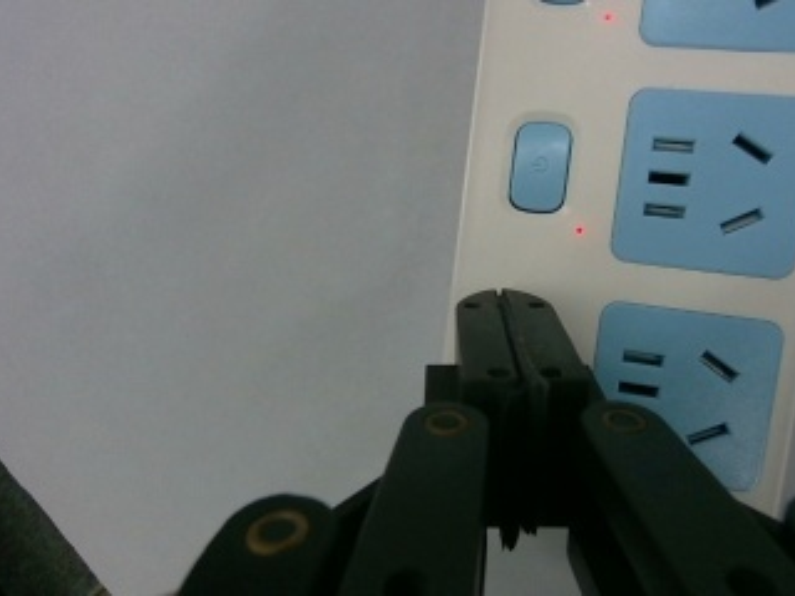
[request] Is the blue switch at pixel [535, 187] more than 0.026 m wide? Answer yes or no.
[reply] no
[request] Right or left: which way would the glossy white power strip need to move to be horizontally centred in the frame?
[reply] left
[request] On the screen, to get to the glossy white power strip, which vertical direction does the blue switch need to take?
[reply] up
